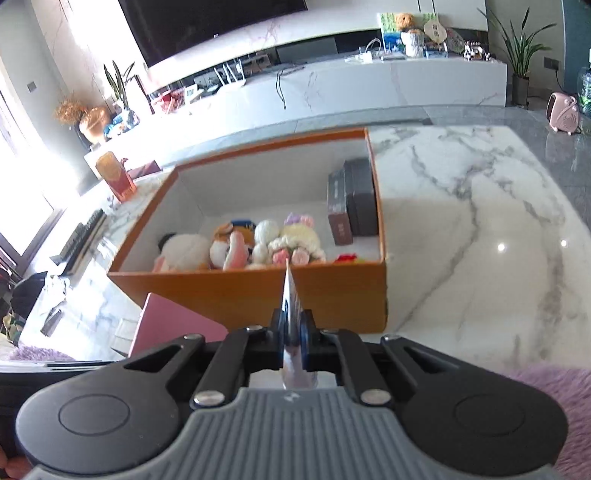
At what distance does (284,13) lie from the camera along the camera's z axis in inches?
51.82

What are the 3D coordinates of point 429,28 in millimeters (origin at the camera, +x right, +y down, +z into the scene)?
(830, -1324, 1249)

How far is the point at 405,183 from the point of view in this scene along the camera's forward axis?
0.42 metres

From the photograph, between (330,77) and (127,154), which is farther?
(127,154)

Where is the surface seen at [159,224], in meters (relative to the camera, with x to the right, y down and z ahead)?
(-0.194, -0.023, 0.372)

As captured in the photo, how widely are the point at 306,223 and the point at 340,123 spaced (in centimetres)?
142.4

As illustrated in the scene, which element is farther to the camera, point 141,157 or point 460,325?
point 141,157

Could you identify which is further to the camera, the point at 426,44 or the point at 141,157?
the point at 141,157

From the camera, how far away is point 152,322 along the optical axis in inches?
6.70

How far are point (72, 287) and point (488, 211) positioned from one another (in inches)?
31.87

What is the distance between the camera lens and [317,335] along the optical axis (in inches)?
3.87

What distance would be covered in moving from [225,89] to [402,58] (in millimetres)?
1156

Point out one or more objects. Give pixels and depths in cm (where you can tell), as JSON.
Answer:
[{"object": "purple fluffy cover", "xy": [583, 410]}, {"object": "thin flat packet", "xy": [289, 296]}, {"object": "red-and-gold carton", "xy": [115, 178], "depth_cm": 63.0}, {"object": "dark rectangular case", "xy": [353, 202], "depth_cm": 32.4}]

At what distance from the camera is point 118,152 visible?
79.79 inches

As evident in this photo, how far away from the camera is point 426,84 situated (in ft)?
4.63

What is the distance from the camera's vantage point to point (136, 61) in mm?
1650

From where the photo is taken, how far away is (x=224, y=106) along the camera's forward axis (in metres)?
1.71

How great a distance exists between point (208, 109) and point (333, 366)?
6.507ft
